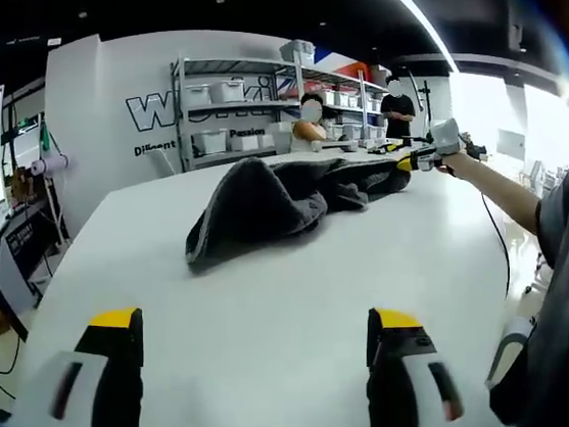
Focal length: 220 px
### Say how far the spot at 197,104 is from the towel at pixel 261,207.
2.11m.

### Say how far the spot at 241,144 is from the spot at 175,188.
1.81m.

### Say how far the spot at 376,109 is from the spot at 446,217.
4.51m.

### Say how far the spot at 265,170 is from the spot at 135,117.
2.59m.

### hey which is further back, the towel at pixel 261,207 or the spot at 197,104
The spot at 197,104.

